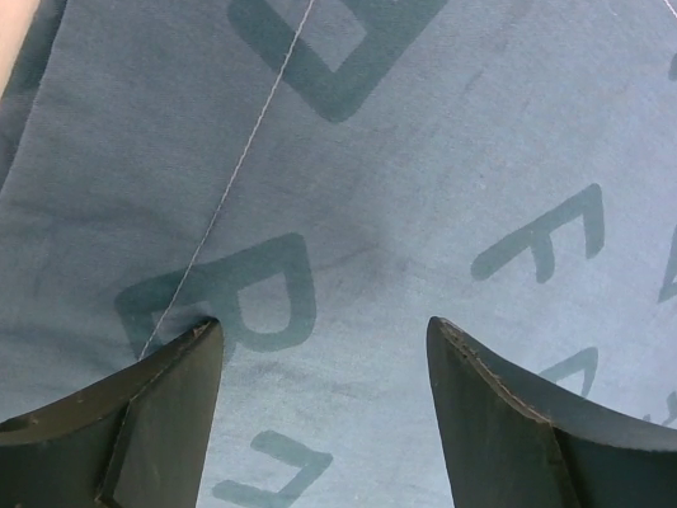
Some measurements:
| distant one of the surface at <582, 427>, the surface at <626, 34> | The surface at <626, 34>. |
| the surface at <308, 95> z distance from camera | 12.6 centimetres. |
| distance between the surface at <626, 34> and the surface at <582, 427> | 14.3 centimetres. |
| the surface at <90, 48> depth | 10.1 centimetres. |
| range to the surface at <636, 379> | 27.5 centimetres. |
